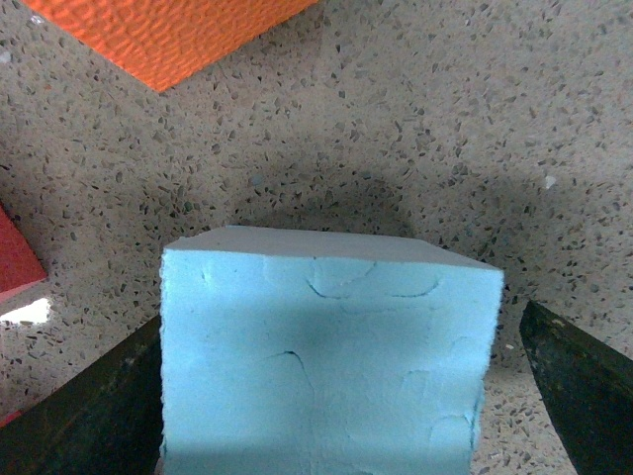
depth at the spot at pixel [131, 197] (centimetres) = 12.2
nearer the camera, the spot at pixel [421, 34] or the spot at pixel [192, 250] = spot at pixel [192, 250]
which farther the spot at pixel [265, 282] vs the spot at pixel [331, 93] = spot at pixel [331, 93]
